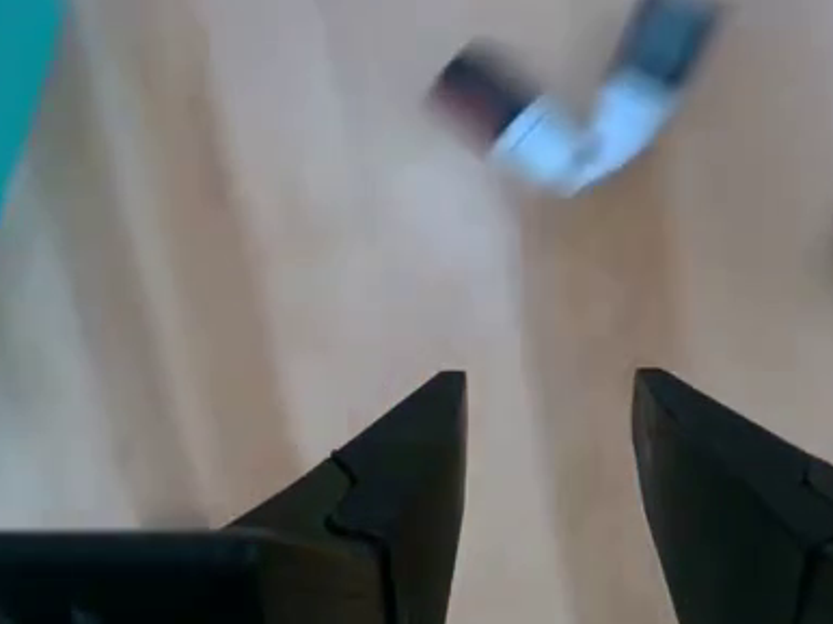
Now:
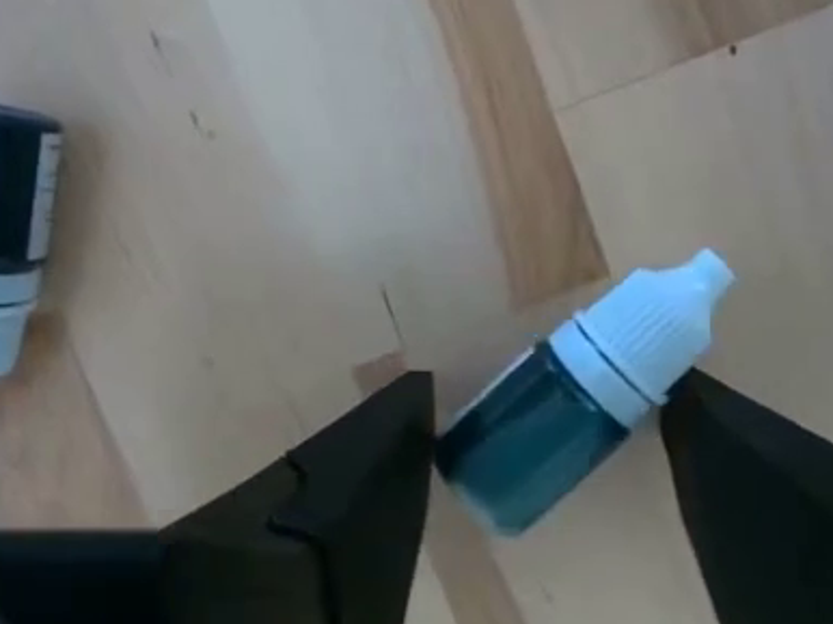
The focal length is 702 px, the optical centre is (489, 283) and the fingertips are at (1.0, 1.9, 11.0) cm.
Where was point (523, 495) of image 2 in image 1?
out of view
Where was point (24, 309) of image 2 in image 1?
[669, 112]
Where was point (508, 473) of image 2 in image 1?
out of view
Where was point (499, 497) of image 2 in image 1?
out of view
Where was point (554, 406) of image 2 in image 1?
out of view
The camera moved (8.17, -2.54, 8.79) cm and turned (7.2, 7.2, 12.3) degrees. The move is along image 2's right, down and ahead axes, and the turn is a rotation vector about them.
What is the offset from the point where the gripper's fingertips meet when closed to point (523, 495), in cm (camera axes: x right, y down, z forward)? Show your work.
Same point in image 1: out of view, so can't triangulate
Depth by eye ≈ 9.1 cm
Right of the camera = (x − centre x) × depth / focal length = (523 − 489) × 9.1 / 702 = 0.4 cm
Down from the camera = (y − centre y) × depth / focal length = (495 − 283) × 9.1 / 702 = 2.7 cm
From the fingertips = (right, down, depth) − fingertips = (0.4, 2.7, 9.1) − (1.0, 1.9, 11.0) = (-0.6, 0.8, -1.9) cm
Between the fingers? yes
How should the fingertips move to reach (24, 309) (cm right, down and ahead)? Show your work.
Same point in image 1: (669, 112)
Lens distortion: small
Corrected for the turn = (669, 112) rotated by (-7.2, -7.2, -12.3) degrees = (546, 182)
Parallax in x = 546 − 24 = 522 px
Pixels from centre = 546 − 489 = 57 px
Depth = (focal length × move right − pixels from centre × move ahead) / parallax = (702 × 8.17 − 57 × 8.79) / 522 = (5735.34 − 501.03) / 522 = 5234.31 / 522 = 10.0 cm
Right of the camera = (x − centre x) × depth / focal length = (24 − 489) × 10.0 / 702 = -6.6 cm
Down from the camera = (y − centre y) × depth / focal length = (309 − 283) × 10.0 / 702 = 0.4 cm
From the fingertips = (right, down, depth) − fingertips = (-6.6, 0.4, 10.0) − (1.0, 1.9, 11.0) = (-7.6, -1.5, -1.0) cm
Between the fingers? no
